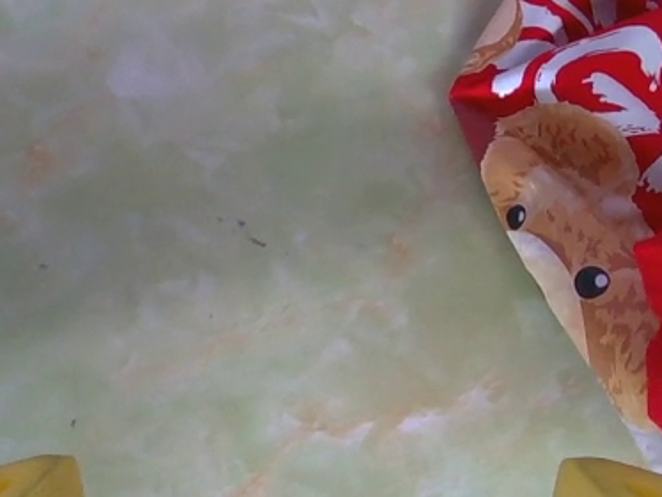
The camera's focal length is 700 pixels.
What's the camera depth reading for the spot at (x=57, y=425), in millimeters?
202
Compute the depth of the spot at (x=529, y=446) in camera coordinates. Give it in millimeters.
246
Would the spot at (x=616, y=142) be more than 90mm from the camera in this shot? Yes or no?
yes
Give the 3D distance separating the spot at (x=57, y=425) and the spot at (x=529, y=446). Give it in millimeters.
156
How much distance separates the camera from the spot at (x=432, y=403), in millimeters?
238
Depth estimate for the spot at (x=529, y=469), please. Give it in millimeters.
244
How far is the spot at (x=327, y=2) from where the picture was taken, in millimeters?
257
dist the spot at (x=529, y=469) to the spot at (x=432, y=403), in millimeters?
42
